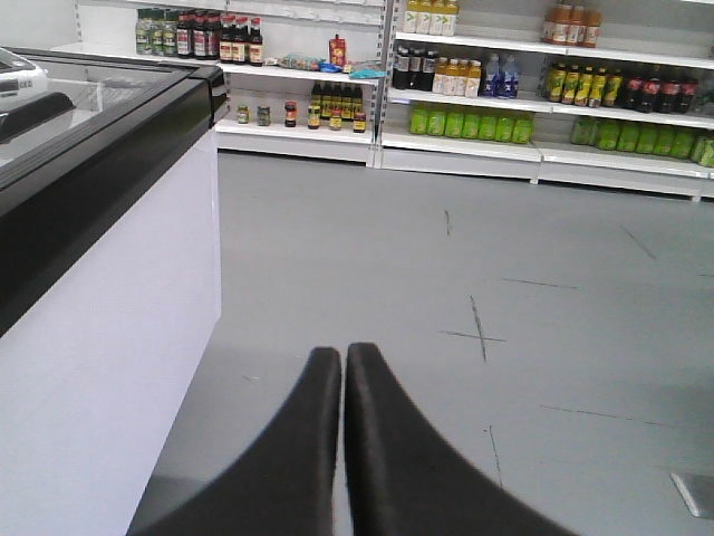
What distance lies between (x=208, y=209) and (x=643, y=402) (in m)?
1.29

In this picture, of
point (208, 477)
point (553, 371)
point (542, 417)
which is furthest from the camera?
point (553, 371)

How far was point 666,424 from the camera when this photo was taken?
1451 millimetres

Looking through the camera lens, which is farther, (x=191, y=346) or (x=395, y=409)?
(x=191, y=346)

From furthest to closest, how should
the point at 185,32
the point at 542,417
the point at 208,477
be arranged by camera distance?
1. the point at 185,32
2. the point at 542,417
3. the point at 208,477

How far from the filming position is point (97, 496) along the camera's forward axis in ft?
2.03

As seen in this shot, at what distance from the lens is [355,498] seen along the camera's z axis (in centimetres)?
9.8

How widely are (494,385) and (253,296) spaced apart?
807 millimetres

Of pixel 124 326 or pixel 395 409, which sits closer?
pixel 395 409

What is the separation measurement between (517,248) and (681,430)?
3.350 feet

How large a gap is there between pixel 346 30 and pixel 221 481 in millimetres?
3413

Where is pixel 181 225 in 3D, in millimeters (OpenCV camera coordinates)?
(-247, -31, 846)

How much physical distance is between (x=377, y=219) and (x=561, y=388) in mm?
1161

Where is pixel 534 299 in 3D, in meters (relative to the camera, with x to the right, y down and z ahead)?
(0.682, 0.193, 1.965)

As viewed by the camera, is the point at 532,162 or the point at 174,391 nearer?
the point at 174,391

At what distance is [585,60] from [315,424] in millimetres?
3477

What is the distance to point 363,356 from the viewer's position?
4.33 inches

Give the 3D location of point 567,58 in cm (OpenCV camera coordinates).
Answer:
(126.2, -105.1, 312.1)

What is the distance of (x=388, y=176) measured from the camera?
301.7 cm

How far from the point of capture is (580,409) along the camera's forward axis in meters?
1.48

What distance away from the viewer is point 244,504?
64 mm

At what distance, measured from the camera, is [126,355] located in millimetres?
666

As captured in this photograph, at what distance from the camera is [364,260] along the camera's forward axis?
2.13m
